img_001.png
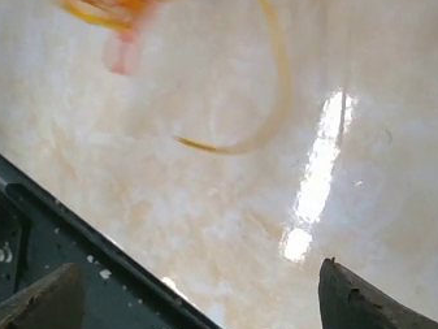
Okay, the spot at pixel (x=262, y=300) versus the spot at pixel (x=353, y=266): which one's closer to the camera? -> the spot at pixel (x=353, y=266)
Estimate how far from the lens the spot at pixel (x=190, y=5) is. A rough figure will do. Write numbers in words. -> twenty-seven centimetres
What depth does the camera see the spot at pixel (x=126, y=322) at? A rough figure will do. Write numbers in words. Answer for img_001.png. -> thirty-two centimetres
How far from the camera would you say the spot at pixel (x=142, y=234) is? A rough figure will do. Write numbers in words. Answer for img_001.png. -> thirty-one centimetres
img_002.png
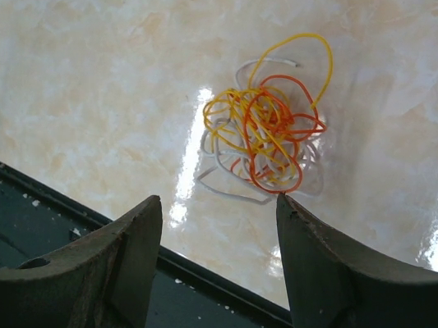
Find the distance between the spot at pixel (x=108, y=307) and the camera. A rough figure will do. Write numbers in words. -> eight centimetres
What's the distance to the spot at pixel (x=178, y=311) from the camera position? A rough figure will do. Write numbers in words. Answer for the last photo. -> twenty-seven centimetres
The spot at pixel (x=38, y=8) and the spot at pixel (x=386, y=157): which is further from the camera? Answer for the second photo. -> the spot at pixel (x=38, y=8)
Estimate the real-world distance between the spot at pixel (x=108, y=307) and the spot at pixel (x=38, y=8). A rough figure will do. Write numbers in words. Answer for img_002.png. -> thirty-five centimetres
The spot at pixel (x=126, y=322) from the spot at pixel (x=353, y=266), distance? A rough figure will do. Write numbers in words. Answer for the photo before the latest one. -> seventeen centimetres
